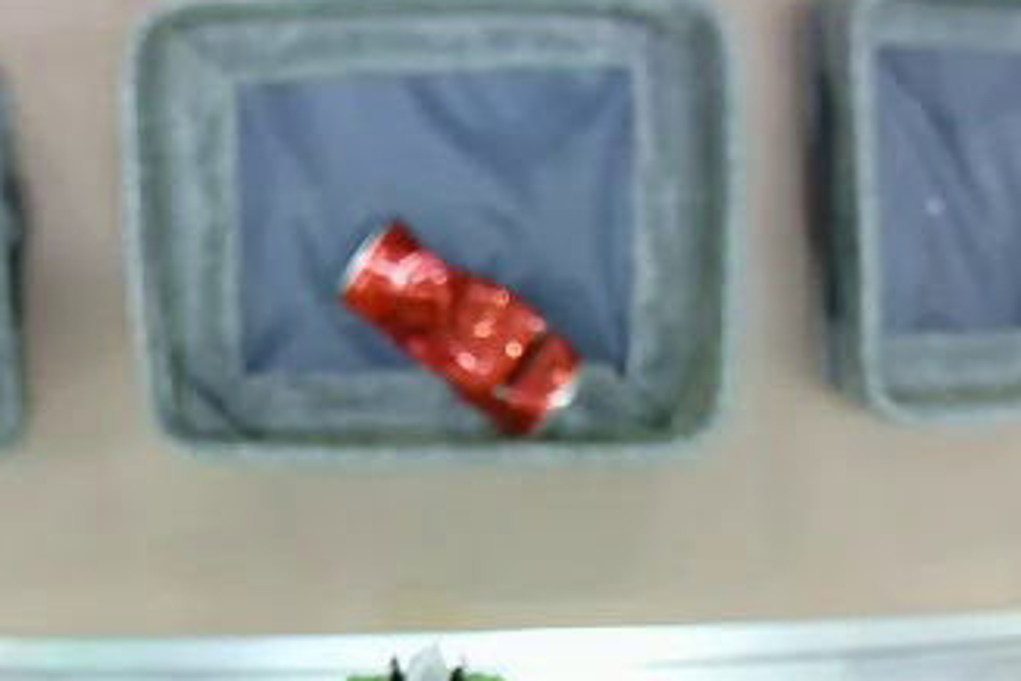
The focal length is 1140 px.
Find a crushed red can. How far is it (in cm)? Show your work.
Location: (460, 323)
Endpoints: (362, 244), (562, 404)
Apparent size = √((562 − 362)² + (404 − 244)²) = 256 px
Actual size ≈ 12.6 cm
Depth = focal length × actual size / apparent size = 1140 × 12.6 / 256 = 56.1 cm
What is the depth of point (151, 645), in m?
0.807
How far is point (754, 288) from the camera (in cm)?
59.0
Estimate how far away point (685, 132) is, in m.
0.553
